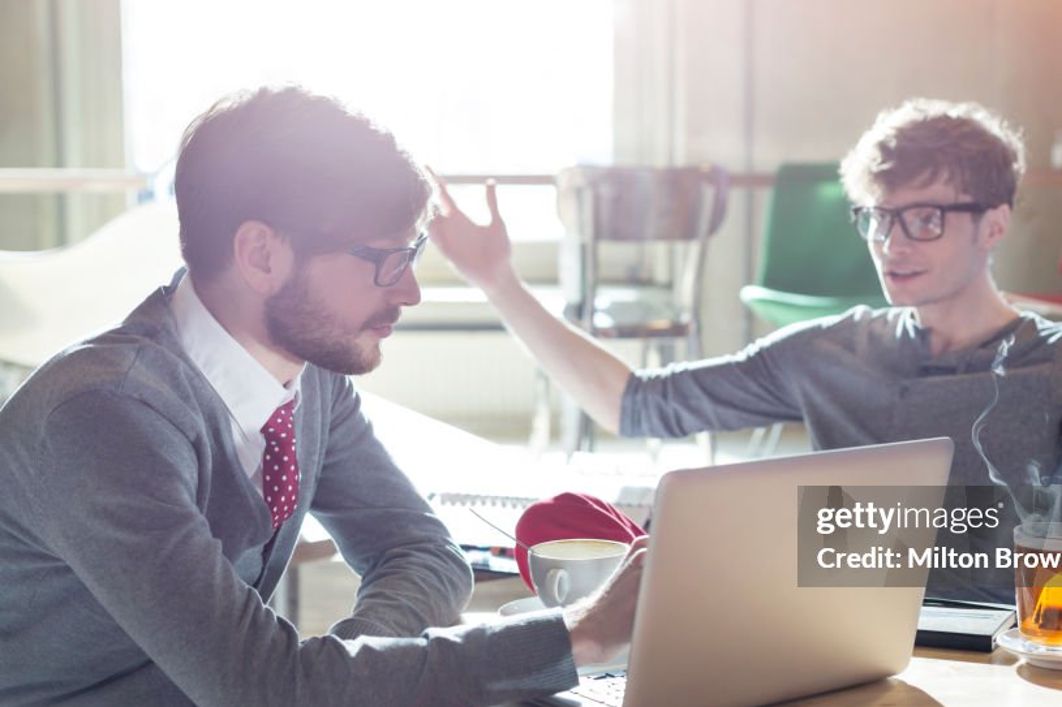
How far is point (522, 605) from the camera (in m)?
1.305
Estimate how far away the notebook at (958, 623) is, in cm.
131.2
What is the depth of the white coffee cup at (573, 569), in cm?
127.0
